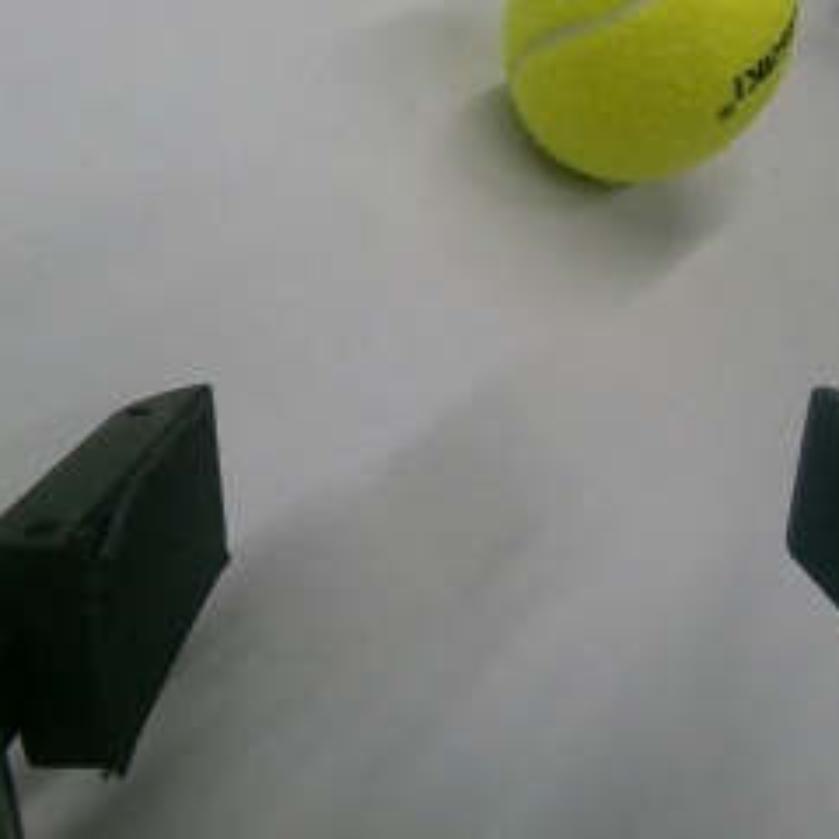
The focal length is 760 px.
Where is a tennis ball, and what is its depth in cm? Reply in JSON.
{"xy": [644, 78], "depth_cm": 15.7}
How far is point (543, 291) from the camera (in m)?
0.177
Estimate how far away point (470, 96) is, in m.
0.203
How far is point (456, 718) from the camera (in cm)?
12.5
